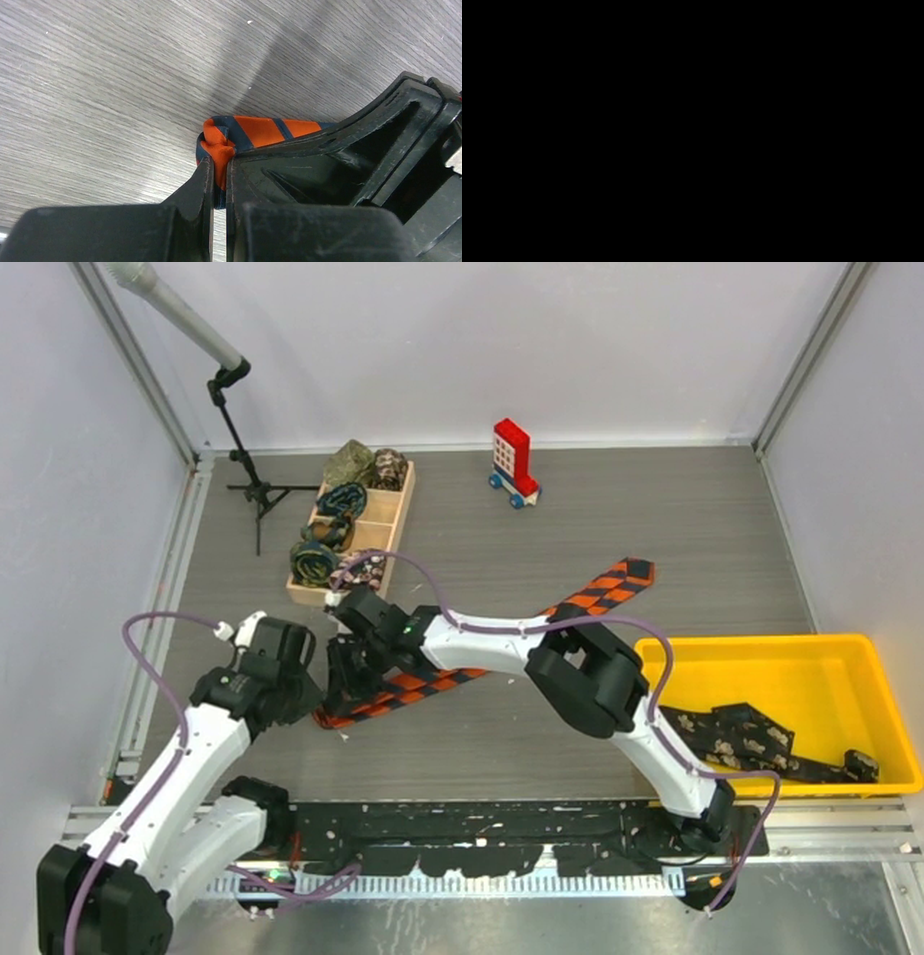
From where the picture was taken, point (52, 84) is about 157 millimeters away.
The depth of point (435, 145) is 92 millimeters.
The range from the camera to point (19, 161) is 169 millimeters.
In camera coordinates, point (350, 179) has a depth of 121 millimeters.
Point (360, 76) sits 211 millimeters from the camera.
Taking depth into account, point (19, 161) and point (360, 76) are 263 millimeters apart.
